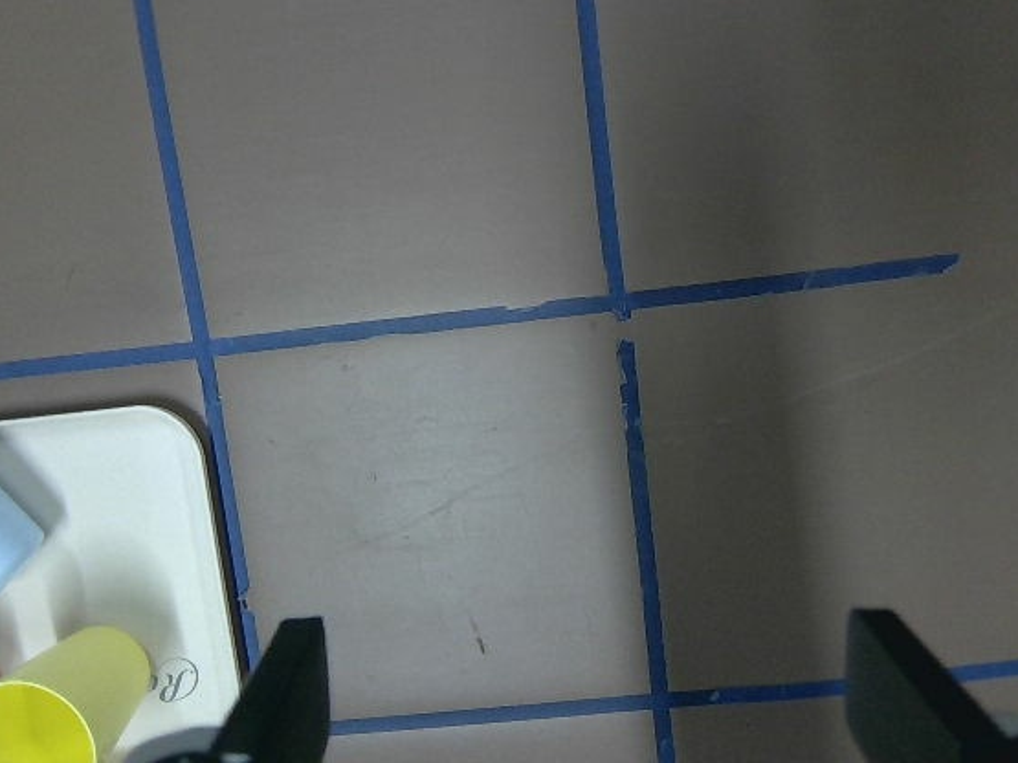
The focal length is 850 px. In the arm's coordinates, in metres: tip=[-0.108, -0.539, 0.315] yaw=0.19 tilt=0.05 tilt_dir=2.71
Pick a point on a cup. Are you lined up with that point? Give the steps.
Cup: pixel (65, 707)
Spot straight below the gripper: (567, 379)
Error right in the picture ≈ -0.287 m
Error up in the picture ≈ -0.177 m
Picture right, in the arm's axes = (cos(yaw), sin(yaw)) = (cos(0.19), sin(0.19)) = (0.982, 0.189)
Picture up, in the arm's axes = (-sin(yaw), cos(yaw)) = (-0.189, 0.982)
Move = error right · picture right + error up · picture up = -0.287 · (0.982, 0.189) + (-0.177) · (-0.189, 0.982) = (-0.248, -0.228) m
Target = tip + move = (-0.108, -0.539) + (-0.248, -0.228) = (-0.356, -0.767) m
Distance to move = √((-0.248)² + (-0.228)²) = 0.337 m
Lined up (within 0.02 m)? 0.337 ≥ 0.02, so no
